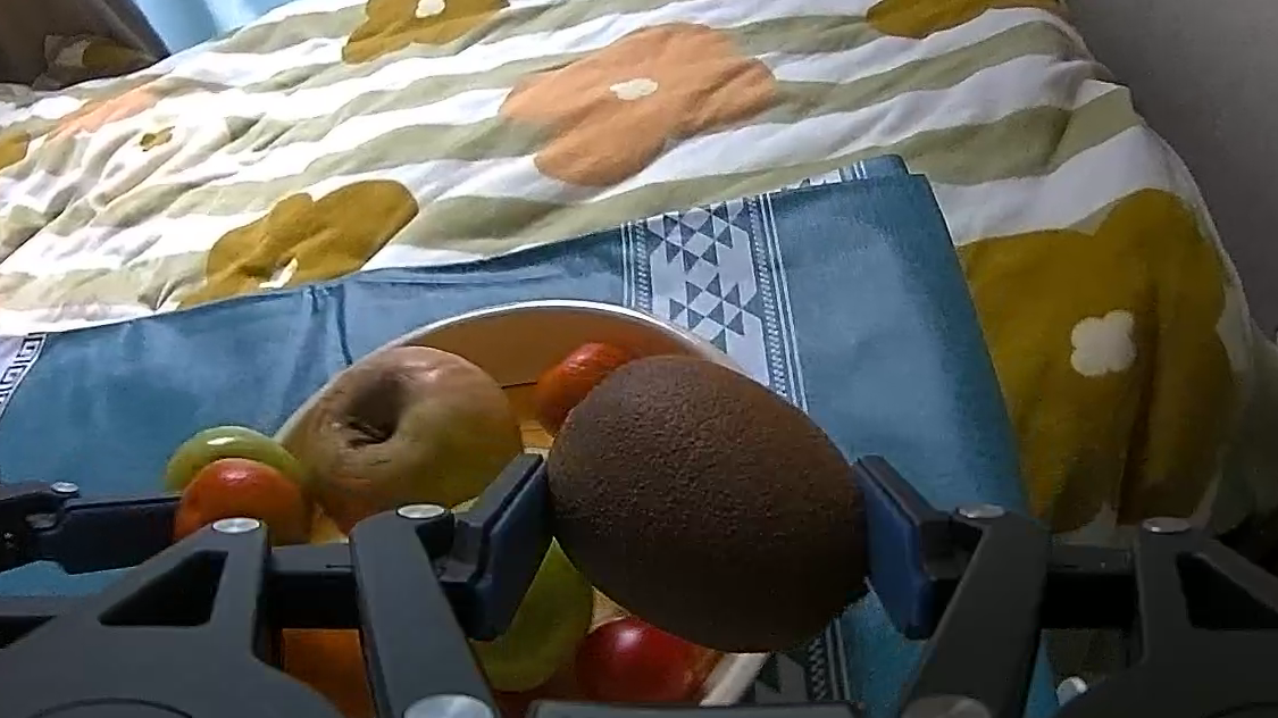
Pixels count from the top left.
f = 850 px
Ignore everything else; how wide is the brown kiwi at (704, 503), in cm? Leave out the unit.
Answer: 5.4
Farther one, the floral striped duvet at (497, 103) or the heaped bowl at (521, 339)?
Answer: floral striped duvet
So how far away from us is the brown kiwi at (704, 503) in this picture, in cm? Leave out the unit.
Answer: 12.1
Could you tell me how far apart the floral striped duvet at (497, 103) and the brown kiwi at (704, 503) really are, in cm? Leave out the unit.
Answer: 85.4
